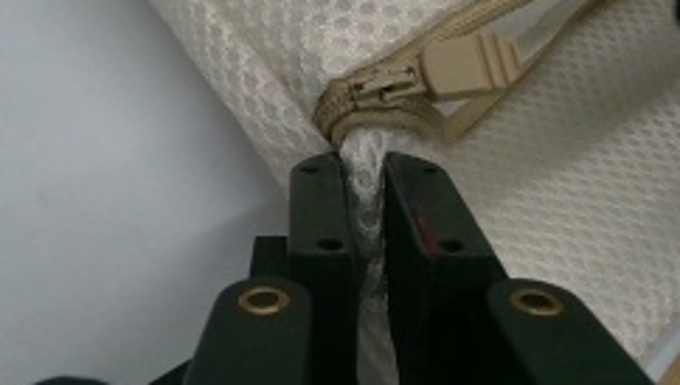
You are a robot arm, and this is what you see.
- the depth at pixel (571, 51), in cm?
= 16.3
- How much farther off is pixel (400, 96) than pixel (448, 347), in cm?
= 2.2
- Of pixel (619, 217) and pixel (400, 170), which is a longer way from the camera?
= pixel (619, 217)
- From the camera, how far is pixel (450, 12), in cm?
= 10.7
